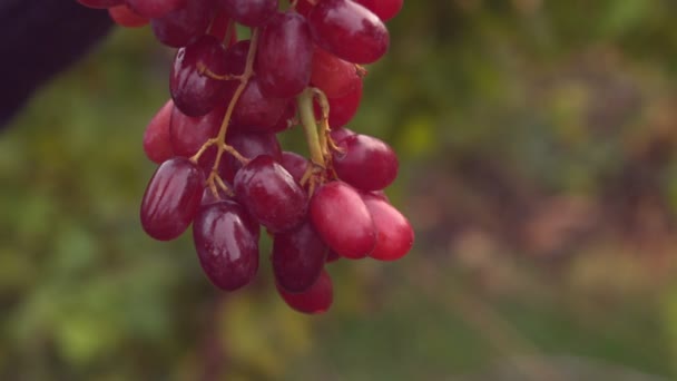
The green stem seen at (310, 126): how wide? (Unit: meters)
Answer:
0.004
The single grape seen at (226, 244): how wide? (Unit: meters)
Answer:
0.017
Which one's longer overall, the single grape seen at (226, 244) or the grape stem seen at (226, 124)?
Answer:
grape stem
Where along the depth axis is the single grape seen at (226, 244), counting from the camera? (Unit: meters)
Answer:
0.386
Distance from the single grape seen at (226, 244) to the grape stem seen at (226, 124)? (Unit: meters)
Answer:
0.034
